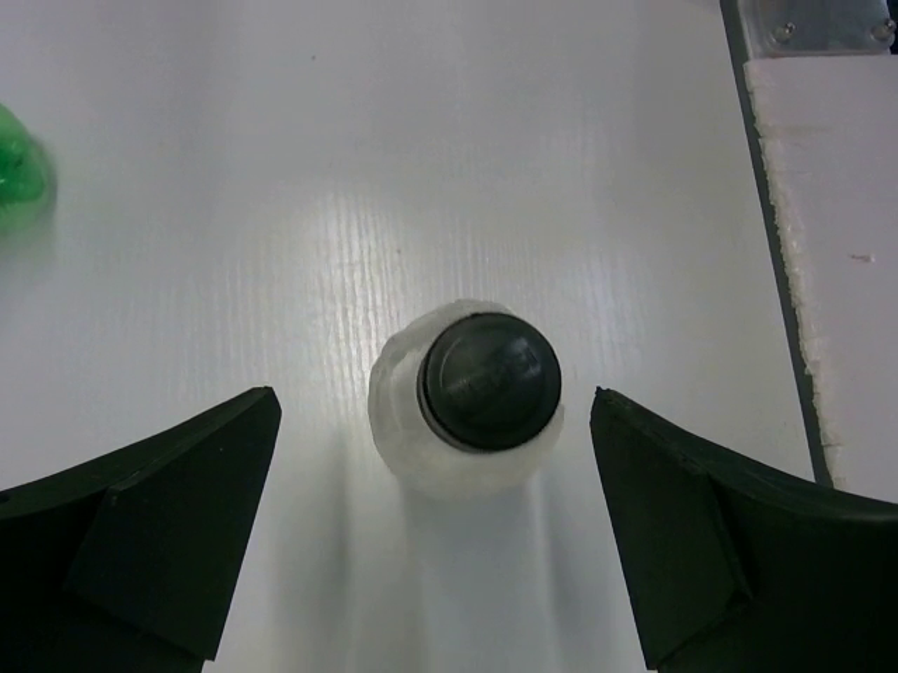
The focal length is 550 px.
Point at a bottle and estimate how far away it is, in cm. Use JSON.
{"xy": [466, 412], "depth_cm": 11.1}
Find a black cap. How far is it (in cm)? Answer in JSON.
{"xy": [491, 372], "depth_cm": 11.1}
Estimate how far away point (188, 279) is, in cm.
26.6
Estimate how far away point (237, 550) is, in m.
0.125
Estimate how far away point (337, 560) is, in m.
0.247
